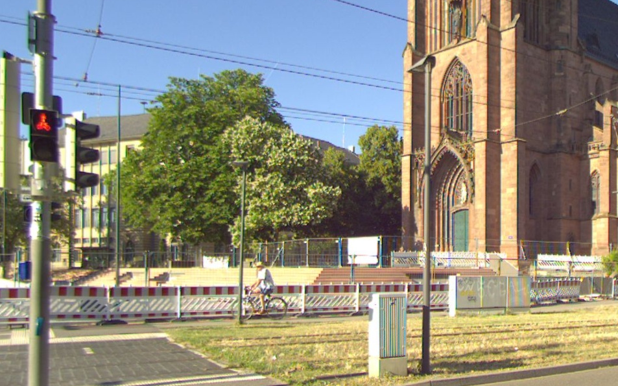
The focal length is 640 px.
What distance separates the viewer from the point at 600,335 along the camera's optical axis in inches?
569

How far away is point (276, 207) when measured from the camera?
169 ft

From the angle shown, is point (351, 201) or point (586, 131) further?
point (351, 201)

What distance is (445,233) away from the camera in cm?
5712

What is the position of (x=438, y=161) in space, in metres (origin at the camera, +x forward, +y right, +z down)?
(57.31, 11.78, -2.81)

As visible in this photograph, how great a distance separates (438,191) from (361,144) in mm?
22969

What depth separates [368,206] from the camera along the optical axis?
7363 centimetres

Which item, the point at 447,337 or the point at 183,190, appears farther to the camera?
the point at 183,190

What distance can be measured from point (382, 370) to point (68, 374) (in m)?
5.11

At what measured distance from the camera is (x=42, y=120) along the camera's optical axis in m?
7.35

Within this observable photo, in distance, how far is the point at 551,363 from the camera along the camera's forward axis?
954 cm

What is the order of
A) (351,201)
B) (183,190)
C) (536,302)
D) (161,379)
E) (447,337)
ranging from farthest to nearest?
1. (351,201)
2. (183,190)
3. (536,302)
4. (447,337)
5. (161,379)

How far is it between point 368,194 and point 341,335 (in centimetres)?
6149

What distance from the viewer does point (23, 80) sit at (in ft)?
25.0

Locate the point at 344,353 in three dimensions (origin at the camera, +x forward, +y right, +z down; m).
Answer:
(12.12, 0.68, 2.95)

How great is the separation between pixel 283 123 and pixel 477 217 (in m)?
20.1

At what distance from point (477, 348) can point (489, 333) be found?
308cm

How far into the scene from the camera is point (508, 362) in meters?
10.3

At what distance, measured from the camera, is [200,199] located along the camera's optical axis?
5649cm

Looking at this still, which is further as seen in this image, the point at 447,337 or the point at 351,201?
the point at 351,201

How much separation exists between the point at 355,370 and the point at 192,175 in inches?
1881

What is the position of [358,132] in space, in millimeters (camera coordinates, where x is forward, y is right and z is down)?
(79059, 6161, -7034)

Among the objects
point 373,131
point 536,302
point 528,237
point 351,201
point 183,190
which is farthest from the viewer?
point 373,131
